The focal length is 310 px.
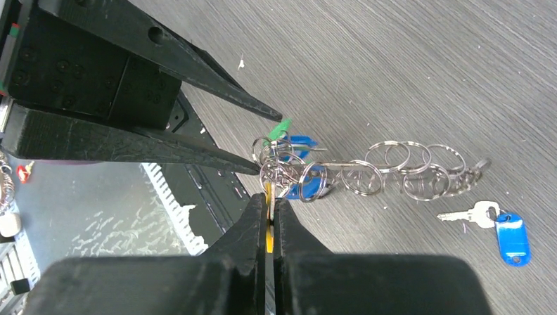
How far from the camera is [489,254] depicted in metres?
0.285

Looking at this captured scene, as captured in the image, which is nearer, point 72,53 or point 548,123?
point 72,53

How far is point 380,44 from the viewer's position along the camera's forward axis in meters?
0.349

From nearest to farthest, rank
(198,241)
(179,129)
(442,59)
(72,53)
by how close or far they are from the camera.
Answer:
(72,53), (442,59), (198,241), (179,129)

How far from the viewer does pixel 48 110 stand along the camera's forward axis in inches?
5.09

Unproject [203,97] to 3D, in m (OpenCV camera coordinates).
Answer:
(-0.110, -0.088, 0.451)

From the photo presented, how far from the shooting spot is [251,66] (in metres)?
0.421

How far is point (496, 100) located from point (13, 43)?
36.4 cm

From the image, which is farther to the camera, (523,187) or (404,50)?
(404,50)

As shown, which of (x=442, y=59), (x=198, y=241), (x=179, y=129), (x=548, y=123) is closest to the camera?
(x=548, y=123)

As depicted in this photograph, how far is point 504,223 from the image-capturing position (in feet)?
0.914

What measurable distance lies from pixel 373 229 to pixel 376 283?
32.1 centimetres

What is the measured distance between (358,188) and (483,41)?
0.194m

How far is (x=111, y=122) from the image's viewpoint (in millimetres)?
157

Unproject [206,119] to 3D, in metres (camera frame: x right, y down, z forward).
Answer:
(-0.105, -0.055, 0.445)

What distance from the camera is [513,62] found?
0.293 meters

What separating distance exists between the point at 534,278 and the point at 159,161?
0.332 m

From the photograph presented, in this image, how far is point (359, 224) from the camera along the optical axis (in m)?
0.339

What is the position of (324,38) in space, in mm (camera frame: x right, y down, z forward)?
(57, -147, 379)

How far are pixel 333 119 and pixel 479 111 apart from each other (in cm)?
14.9

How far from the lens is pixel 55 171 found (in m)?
0.587

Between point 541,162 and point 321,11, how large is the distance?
0.286m

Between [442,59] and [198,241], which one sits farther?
[198,241]
